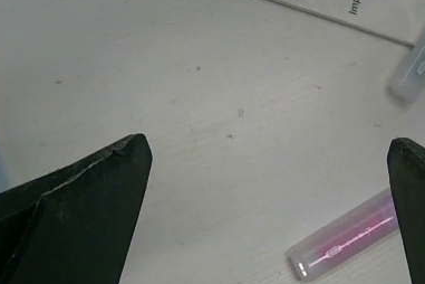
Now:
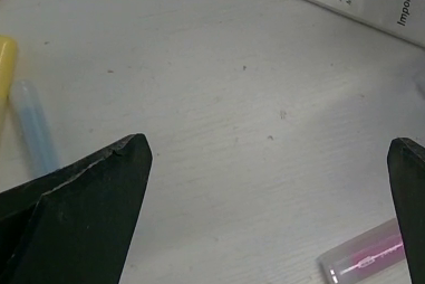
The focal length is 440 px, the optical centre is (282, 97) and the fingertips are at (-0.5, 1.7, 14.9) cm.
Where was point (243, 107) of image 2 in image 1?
[200, 108]
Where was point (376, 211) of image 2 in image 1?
[340, 201]
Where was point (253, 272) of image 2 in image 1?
[222, 272]
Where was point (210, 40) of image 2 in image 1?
[161, 43]
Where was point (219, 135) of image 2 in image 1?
[177, 139]
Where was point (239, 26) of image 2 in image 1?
[189, 26]
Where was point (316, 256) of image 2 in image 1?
[284, 251]
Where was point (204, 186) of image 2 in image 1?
[166, 191]
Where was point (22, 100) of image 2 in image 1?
out of view
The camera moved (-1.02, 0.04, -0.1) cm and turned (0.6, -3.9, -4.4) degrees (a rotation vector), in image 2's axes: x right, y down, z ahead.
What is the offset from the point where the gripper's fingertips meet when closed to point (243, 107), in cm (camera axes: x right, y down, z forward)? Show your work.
Same point in image 1: (200, 108)
Lens distortion: small, but the parallax is too slight for a reliable depth
Estimated depth ≈ 32.1 cm
Right of the camera = (x - centre x) * depth / focal length = (243 - 282) * 32.1 / 440 = -2.8 cm
Down from the camera = (y - centre y) * depth / focal length = (107 - 97) * 32.1 / 440 = 0.7 cm
From the fingertips = (right, down, depth) - fingertips = (-2.8, 0.7, 32.1) - (-0.5, 1.7, 14.9) = (-2.3, -1.0, 17.2) cm
Would the fingertips close on that exact spot? no
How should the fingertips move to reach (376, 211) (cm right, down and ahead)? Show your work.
Same point in image 1: (340, 201)
Lens distortion: small, but the parallax is too slight for a reliable depth
Estimated depth ≈ 32.4 cm
Right of the camera = (x - centre x) * depth / focal length = (376 - 282) * 32.4 / 440 = 6.9 cm
Down from the camera = (y - centre y) * depth / focal length = (211 - 97) * 32.4 / 440 = 8.4 cm
From the fingertips = (right, down, depth) - fingertips = (6.9, 8.4, 32.4) - (-0.5, 1.7, 14.9) = (7.4, 6.7, 17.5) cm
Would the fingertips close on that exact spot? no
